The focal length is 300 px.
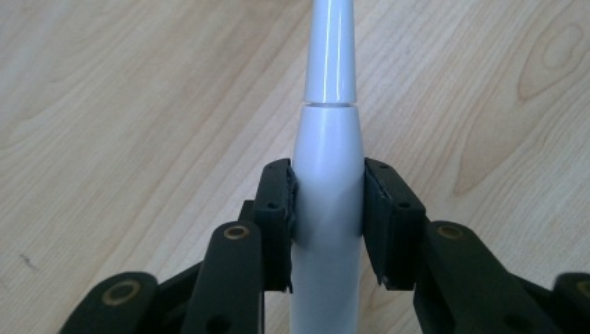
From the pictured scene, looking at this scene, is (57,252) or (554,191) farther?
(57,252)

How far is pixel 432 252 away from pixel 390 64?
0.393 feet

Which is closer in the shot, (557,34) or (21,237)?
(557,34)

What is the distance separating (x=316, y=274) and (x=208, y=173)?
0.321 ft

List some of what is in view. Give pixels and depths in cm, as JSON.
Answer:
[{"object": "white toothbrush-like wand", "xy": [327, 188], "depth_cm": 8.9}]

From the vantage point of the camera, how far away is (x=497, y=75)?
0.492 feet

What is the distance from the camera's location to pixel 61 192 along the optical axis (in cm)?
18.4

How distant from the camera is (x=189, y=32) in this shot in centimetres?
17.9

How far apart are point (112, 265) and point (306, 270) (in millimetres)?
137

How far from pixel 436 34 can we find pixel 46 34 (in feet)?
0.786

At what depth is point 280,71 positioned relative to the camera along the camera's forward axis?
0.552 ft

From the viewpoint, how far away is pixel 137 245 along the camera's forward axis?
17.3 cm

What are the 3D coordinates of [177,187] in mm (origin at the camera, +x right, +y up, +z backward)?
(-67, -11, -172)

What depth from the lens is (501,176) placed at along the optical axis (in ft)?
0.478

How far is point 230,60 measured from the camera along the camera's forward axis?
0.174m

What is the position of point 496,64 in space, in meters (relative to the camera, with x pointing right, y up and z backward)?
(0.101, 0.052, -0.150)

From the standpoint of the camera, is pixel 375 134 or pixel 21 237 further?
pixel 21 237

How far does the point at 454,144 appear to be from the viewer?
5.92 inches
